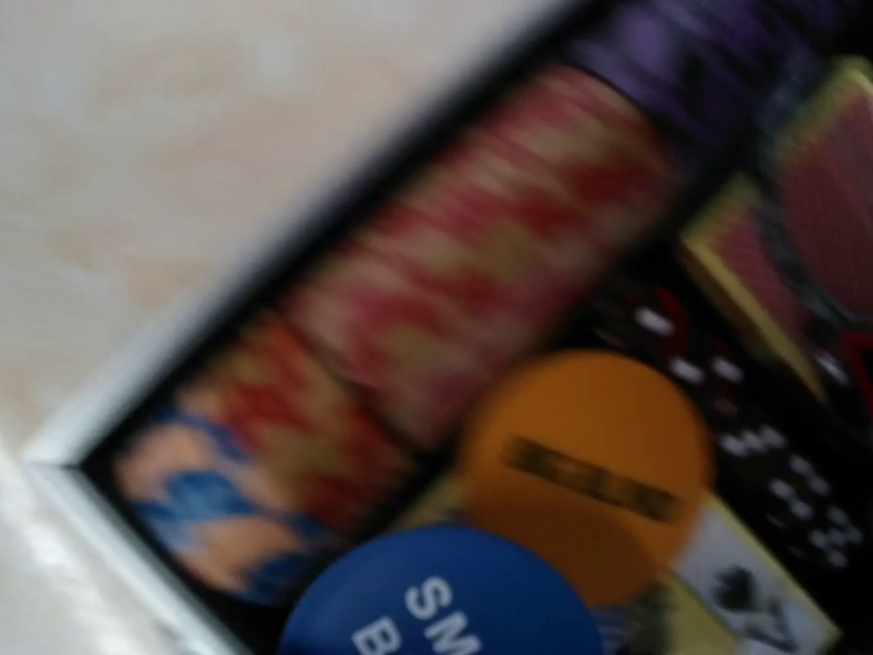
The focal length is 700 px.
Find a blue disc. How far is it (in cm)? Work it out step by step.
Position in the image: (444, 590)
Edge pixels: (308, 590), (573, 590)
Span in the image = 573 − 308 = 265 px
Actual span ≈ 3.6 cm
Distance from the camera = focal length × actual span ÷ span in the image = 700 × 3.6 ÷ 265 = 9.5 cm
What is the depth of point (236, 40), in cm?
15.6
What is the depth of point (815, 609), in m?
0.134
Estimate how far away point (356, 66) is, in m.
0.158
